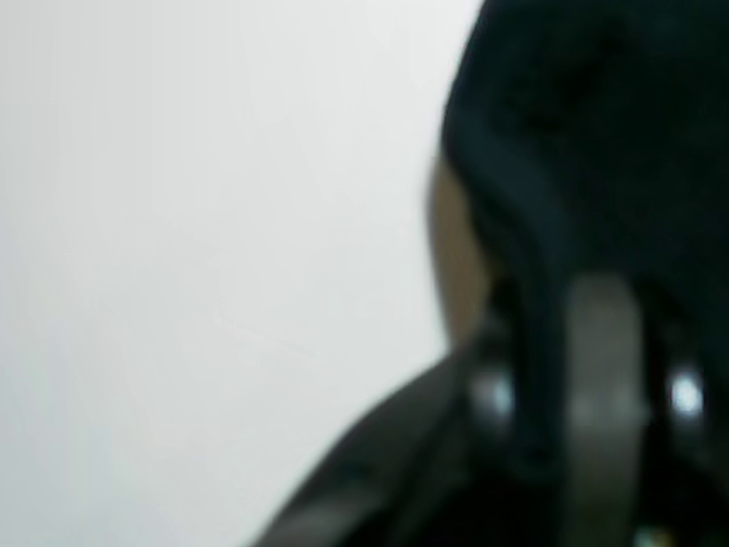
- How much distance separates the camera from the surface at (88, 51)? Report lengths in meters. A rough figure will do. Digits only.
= 0.15
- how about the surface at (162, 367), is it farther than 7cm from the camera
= yes
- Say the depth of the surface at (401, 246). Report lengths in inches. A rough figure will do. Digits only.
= 6
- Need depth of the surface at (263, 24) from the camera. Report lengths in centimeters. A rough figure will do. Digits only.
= 15
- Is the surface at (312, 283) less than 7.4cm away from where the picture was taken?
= no
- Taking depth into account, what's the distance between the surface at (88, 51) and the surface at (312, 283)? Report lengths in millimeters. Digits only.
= 47
